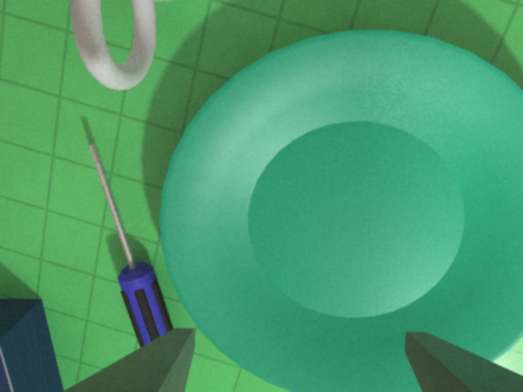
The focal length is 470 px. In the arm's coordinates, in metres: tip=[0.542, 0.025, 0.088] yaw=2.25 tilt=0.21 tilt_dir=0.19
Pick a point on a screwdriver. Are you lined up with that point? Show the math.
Screwdriver: at (137, 280)
Spot straight below the gripper: (308, 188)
Error right in the image ≈ -0.094 m
Error up in the image ≈ -0.054 m
Image right, in the arm's axes = (cos(yaw), sin(yaw)) = (cos(2.25), sin(2.25)) = (-0.628, 0.778)
Image up, in the arm's axes = (-sin(yaw), cos(yaw)) = (-0.778, -0.628)
Move = error right × image right + error up × image up = -0.094 × (-0.628, 0.778) + (-0.054) × (-0.778, -0.628) = (0.101, -0.039) m
Target = tip + move = (0.542, 0.025) + (0.101, -0.039) = (0.643, -0.014) m
Length of the move = √(0.101² + (-0.039)²) = 0.108 m
Lined up (within 0.02 m)? 0.108 ≥ 0.02, so no
